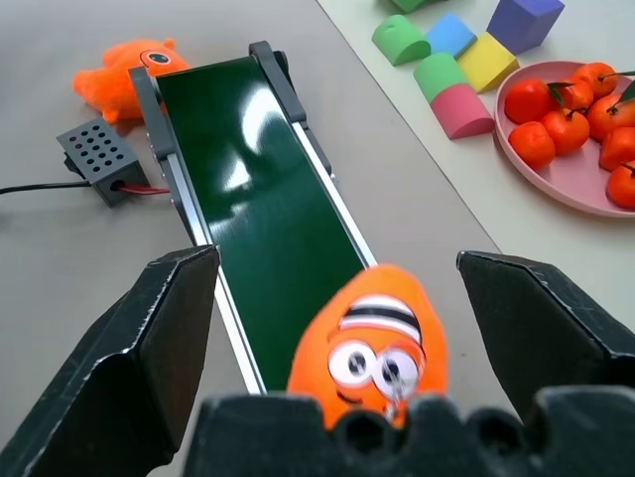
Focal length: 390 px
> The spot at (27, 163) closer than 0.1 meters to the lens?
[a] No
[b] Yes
[a]
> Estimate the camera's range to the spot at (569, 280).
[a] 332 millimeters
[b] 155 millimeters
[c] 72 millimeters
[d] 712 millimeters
[c]
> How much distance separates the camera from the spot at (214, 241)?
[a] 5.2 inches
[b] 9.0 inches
[b]
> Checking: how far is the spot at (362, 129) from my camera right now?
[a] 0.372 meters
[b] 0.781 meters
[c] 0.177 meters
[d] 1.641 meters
[a]
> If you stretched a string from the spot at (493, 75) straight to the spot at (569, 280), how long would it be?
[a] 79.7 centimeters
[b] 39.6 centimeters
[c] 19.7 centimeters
[b]
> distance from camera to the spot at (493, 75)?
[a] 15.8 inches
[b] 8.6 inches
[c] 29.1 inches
[a]
